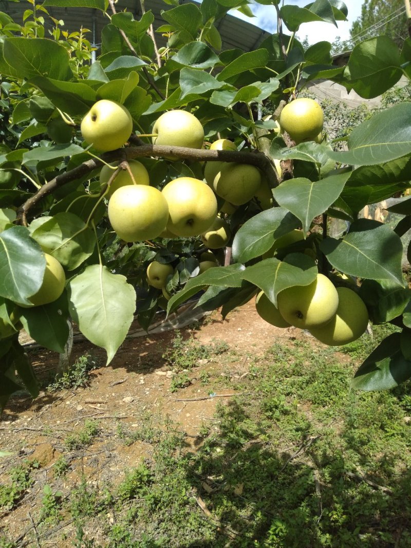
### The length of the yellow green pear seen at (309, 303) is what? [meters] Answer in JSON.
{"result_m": 0.070}

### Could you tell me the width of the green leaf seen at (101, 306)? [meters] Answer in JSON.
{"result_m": 0.074}

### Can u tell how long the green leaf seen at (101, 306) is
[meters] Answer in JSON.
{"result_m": 0.107}

